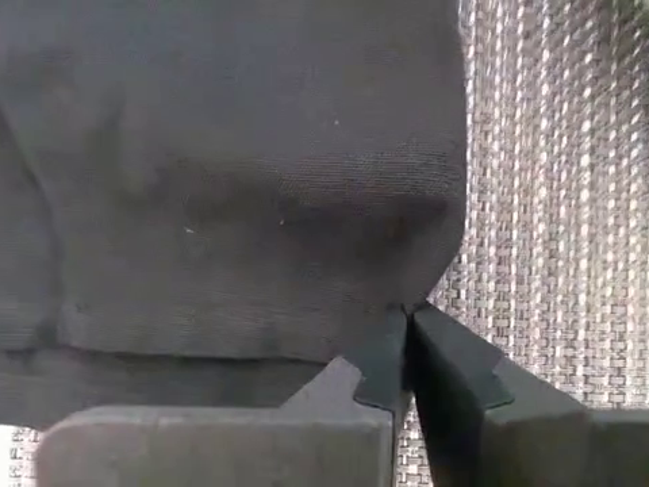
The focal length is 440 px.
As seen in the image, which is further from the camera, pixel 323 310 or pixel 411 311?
pixel 323 310

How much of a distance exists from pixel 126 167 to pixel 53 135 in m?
0.024

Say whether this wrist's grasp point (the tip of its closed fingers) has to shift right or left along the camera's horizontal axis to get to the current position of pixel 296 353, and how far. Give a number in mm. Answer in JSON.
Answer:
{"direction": "left", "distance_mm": 29}

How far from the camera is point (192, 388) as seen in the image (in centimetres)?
13.3

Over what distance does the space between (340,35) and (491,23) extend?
0.048m

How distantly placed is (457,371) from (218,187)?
0.298ft

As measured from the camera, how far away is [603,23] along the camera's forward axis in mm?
131

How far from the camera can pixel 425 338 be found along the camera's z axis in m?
0.084

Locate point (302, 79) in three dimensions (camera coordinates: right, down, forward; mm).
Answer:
(-6, -49, 132)

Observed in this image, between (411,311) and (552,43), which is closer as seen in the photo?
(411,311)

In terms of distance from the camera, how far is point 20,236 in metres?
0.140

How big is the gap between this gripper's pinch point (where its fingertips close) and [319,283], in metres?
0.034

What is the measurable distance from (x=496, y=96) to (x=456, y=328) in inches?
3.28

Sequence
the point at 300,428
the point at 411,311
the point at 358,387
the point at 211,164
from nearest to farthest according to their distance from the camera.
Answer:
the point at 300,428 → the point at 358,387 → the point at 411,311 → the point at 211,164

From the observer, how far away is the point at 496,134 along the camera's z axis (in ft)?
0.433

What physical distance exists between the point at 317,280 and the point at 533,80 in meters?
0.092

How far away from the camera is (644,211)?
12.7 cm

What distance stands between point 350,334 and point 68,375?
0.277 feet

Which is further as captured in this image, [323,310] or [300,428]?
[323,310]

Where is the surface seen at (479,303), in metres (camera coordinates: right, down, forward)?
(0.048, 0.019, 0.130)

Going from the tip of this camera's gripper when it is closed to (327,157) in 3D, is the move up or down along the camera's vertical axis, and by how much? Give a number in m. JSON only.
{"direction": "up", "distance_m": 0.045}

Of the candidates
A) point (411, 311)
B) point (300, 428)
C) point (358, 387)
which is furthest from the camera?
point (411, 311)

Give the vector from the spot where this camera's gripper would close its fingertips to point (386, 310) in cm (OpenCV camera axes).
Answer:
(-0.2, 0.0, 2.3)

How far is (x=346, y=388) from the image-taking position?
6.3 cm

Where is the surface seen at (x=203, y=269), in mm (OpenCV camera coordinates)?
(-36, 8, 136)

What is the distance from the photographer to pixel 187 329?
133 millimetres

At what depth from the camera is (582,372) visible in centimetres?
12.7
